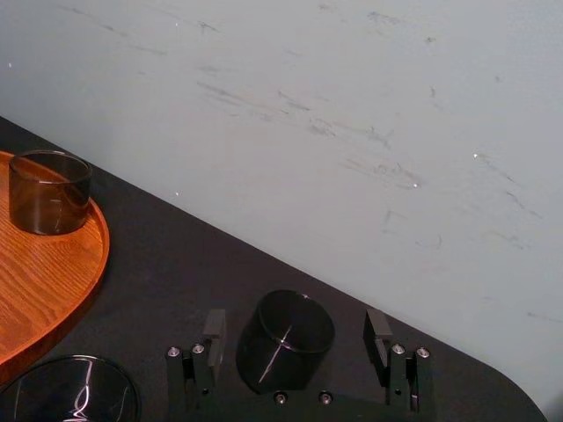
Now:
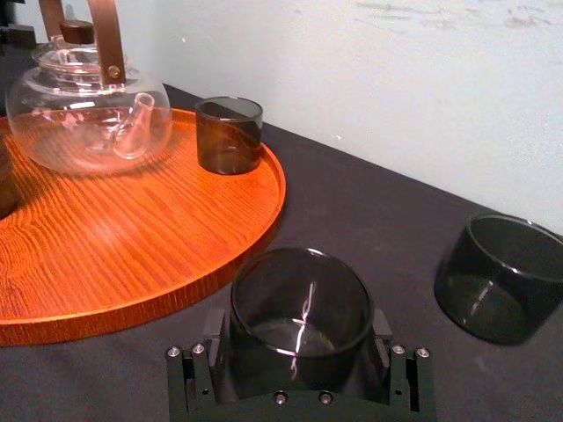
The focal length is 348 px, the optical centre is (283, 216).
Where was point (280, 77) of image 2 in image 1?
[121, 129]
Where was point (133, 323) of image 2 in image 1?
out of view
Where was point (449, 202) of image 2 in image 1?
[267, 264]
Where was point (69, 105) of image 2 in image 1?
out of view
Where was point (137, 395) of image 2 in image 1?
out of view
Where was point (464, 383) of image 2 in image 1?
out of view
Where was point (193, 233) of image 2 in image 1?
out of view
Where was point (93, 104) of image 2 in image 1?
out of view
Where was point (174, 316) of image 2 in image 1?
out of view
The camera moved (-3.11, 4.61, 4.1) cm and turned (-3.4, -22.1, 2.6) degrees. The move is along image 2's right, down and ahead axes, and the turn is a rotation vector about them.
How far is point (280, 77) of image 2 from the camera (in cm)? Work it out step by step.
In image 1: (121, 129)
Lens distortion: small
With the camera's turn undone = (121, 129) rotated by (3.4, 22.1, -2.6) degrees = (261, 120)
Parallax in y = 120 - 77 = 43 px
Pixels from centre = 120 - 216 = -96 px
Depth = (focal length * move down - pixels from centre * move ahead) / parallax = (348 * 4.61 - (-96) * 4.1) / 43 = (1604.28 - (-393.6)) / 43 = 1997.88 / 43 = 46.5 cm
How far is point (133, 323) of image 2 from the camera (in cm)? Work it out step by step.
In image 1: out of view, so can't triangulate
Estimated depth: about 20.1 cm
